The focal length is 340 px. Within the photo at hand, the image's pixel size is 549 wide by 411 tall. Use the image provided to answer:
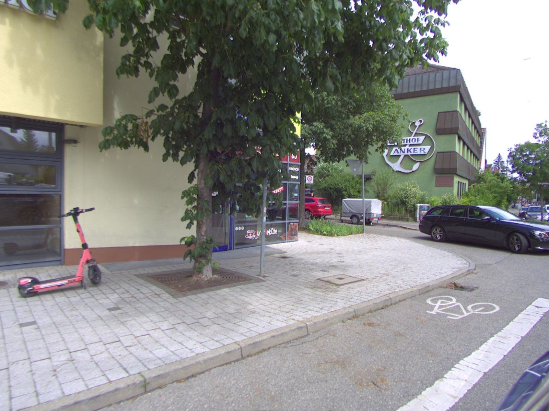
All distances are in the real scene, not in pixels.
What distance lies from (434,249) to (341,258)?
4018mm

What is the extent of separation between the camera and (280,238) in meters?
11.9

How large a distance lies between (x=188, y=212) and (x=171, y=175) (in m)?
2.42

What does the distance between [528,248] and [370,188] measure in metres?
17.9

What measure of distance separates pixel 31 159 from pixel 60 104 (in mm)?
1316

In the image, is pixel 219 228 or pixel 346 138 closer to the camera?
pixel 219 228

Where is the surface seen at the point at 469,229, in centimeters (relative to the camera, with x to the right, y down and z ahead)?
(706, 85, 1261)

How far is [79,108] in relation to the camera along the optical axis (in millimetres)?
6093

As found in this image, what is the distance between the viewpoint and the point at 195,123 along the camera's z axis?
19.0ft

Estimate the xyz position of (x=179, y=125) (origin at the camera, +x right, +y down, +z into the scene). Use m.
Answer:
(-1.84, -1.48, 6.50)

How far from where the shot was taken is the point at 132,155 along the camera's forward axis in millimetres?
7576

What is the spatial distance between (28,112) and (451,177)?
2603cm

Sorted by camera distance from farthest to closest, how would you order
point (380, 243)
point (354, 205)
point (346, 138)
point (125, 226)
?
point (354, 205)
point (346, 138)
point (380, 243)
point (125, 226)

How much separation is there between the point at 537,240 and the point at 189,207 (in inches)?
421

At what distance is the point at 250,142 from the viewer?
542 centimetres

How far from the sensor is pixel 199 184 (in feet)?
20.3

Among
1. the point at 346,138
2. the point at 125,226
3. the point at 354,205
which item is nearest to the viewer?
the point at 125,226

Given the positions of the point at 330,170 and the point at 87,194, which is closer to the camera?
the point at 87,194

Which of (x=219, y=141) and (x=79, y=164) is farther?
(x=79, y=164)

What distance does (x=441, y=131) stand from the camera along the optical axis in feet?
83.8

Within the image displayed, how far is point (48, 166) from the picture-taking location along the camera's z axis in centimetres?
656

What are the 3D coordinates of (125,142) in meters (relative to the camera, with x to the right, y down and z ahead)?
(-2.74, -1.11, 6.16)

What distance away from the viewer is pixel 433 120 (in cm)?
2581
